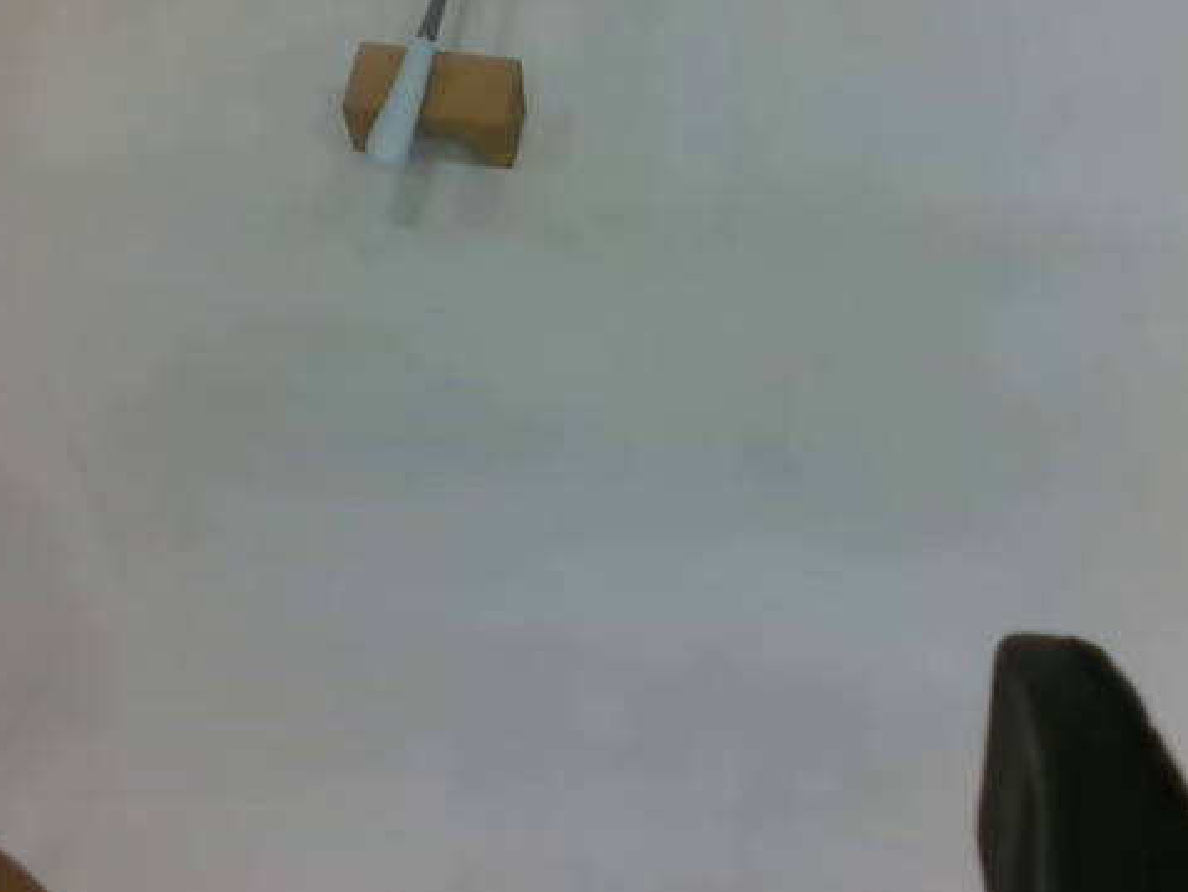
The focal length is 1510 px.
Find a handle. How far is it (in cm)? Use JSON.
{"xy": [391, 137], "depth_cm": 54.4}
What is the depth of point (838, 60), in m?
0.590
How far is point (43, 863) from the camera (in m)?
0.449
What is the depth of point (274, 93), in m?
0.587
